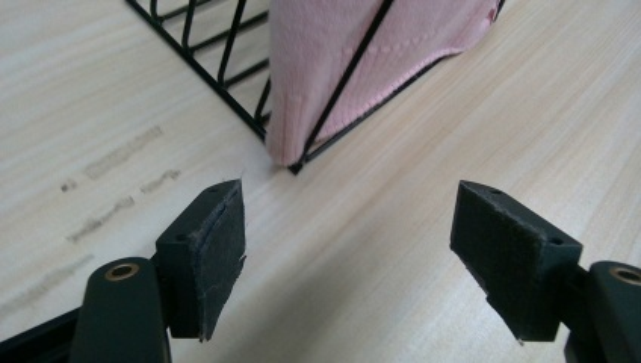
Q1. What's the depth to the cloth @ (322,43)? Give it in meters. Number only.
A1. 0.100

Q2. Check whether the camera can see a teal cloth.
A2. No

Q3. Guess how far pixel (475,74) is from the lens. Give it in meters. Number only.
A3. 0.208

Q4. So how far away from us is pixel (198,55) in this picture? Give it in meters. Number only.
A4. 0.190

